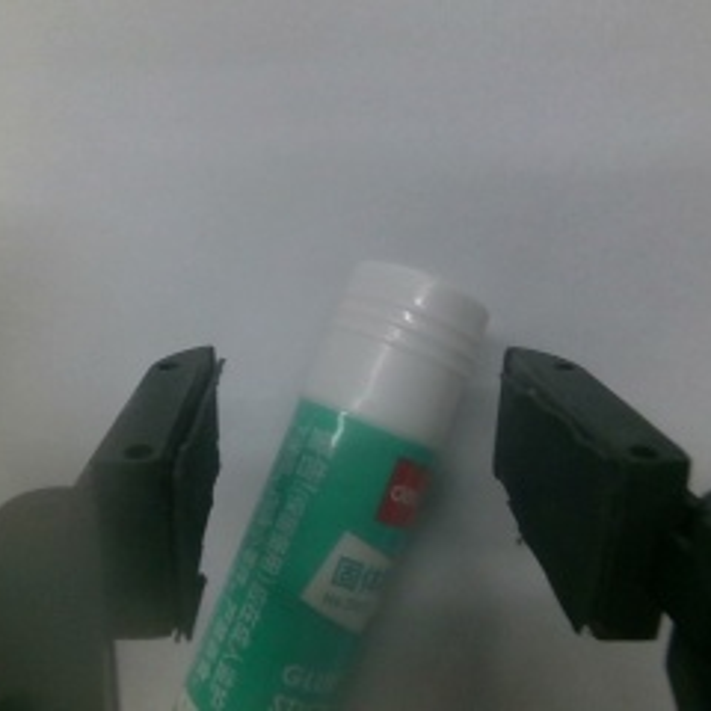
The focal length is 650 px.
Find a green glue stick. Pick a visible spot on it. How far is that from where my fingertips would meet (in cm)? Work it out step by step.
Where the fingertips would meet: pixel (352, 392), depth ≈ 11.2 cm
Green glue stick: pixel (348, 534), depth ≈ 9.8 cm
Ahead = object depth - fingertip depth = 9.8 - 11.2 = -1.4 cm
Right of the fingertips ≈ -0.2 cm
Down from the fingertips ≈ 2.1 cm
Distance = √(ahead² + right² + down²) = √((-1.4)² + (-0.2)² + 2.1²) = 2.5 cm
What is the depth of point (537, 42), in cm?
13.0
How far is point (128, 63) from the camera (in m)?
0.14
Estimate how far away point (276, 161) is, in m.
0.14
